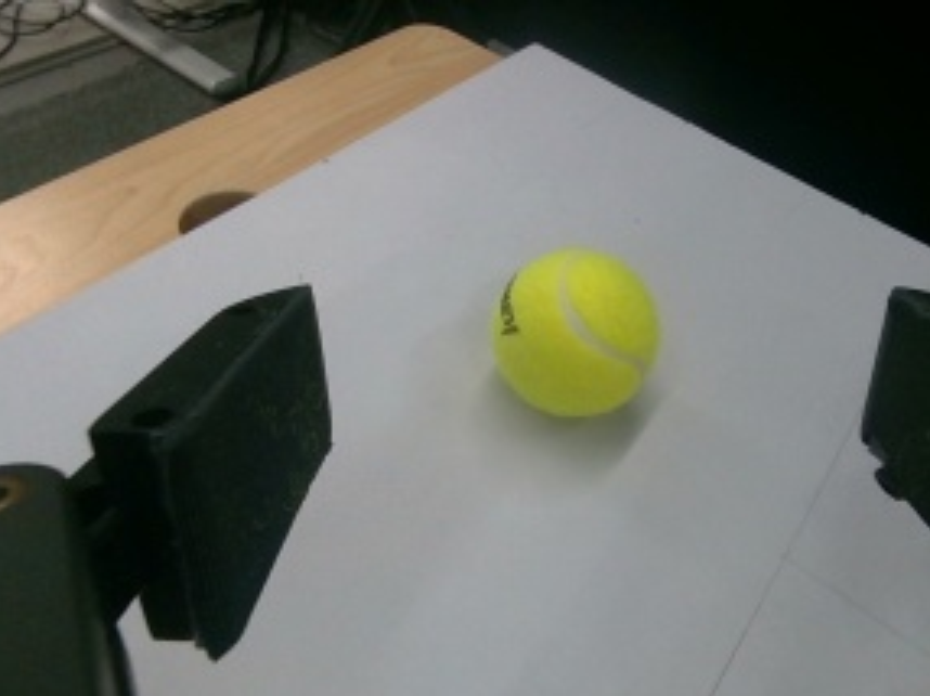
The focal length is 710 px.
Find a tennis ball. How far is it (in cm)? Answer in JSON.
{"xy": [573, 323], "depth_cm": 25.5}
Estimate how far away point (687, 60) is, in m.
1.080
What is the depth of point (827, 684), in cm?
24.8
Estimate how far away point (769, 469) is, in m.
0.302
